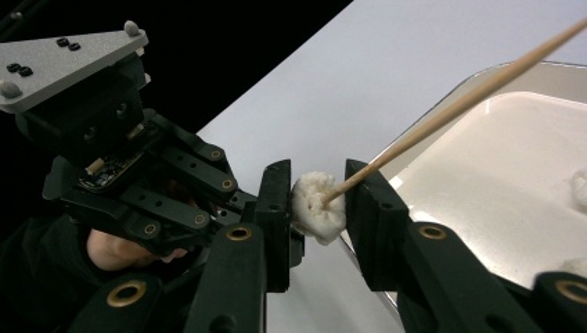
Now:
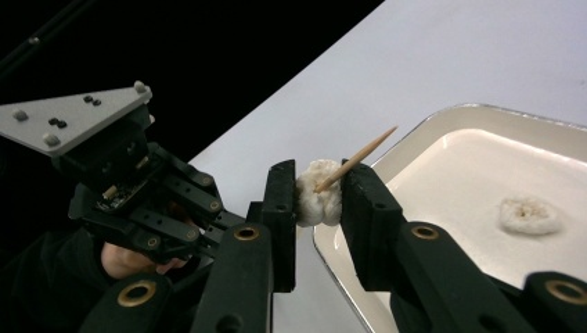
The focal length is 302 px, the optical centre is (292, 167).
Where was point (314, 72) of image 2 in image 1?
[321, 43]
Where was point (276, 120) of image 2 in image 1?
[280, 94]
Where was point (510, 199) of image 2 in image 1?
[584, 171]
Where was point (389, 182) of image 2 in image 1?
[417, 158]
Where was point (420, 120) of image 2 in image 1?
[451, 85]
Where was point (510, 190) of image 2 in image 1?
[581, 161]
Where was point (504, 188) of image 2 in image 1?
[573, 158]
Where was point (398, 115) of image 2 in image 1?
[423, 82]
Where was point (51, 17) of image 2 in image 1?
out of view
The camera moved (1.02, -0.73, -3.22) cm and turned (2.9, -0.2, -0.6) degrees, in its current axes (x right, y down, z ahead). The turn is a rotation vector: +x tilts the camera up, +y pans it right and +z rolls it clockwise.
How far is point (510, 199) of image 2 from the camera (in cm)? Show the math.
Match in image 1: (584, 171)
Lens distortion: small
Without the rotation = (584, 171) rotated by (-2.9, 0.2, 0.6) degrees = (587, 189)
Disparity in x = 587 − 510 = 77 px
Pixels from centre = 587 − 292 = 295 px
Depth = (focal length × move right − pixels from centre × move ahead) / disparity = (302 × 1.02 − 295 × (-3.22)) / 77 = (308.04 − (-949.9)) / 77 = 1257.94 / 77 = 16.3 cm
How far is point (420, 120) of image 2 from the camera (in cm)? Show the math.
Match in image 1: (451, 85)
Lens distortion: small
Without the rotation = (451, 85) rotated by (-2.9, 0.2, 0.6) degrees = (451, 103)
Disparity in x = 451 − 420 = 31 px
Pixels from centre = 451 − 292 = 159 px
Depth = (focal length × move right − pixels from centre × move ahead) / disparity = (302 × 1.02 − 159 × (-3.22)) / 31 = (308.04 − (-511.98)) / 31 = 820.02 / 31 = 26.5 cm
